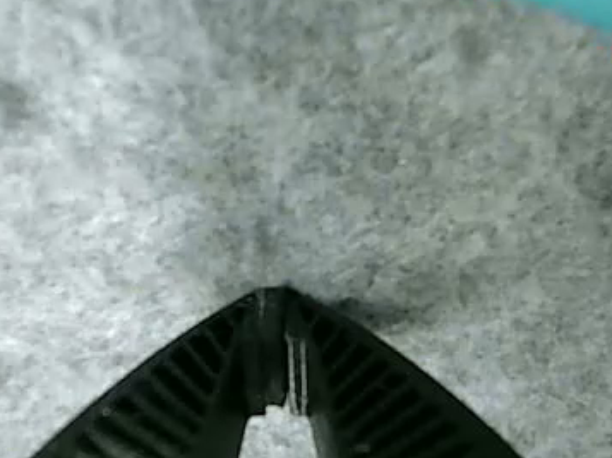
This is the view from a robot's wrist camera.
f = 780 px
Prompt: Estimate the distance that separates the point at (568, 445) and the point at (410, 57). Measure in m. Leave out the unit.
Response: 0.089

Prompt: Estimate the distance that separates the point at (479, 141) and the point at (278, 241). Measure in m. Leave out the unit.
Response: 0.038

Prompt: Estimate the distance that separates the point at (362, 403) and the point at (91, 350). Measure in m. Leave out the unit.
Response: 0.067

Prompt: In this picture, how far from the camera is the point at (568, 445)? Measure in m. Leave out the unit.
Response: 0.158

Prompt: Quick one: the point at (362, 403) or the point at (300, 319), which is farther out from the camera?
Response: point at (300, 319)

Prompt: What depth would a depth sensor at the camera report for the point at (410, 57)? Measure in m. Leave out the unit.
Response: 0.114

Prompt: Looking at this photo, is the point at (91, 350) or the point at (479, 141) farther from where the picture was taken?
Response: point at (91, 350)

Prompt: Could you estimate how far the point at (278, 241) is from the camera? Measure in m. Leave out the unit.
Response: 0.134

